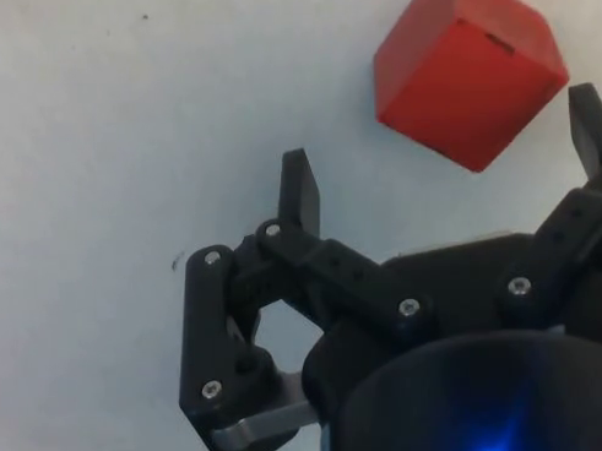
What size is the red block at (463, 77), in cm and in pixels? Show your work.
Physical span ≈ 6.7 cm
Endpoints: (419, 142), (518, 0)
Span in the image = √((518 - 419)² + (142 - 0)²) = 173 px
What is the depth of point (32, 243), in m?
0.387
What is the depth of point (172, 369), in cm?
45.2
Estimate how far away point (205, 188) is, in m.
0.358
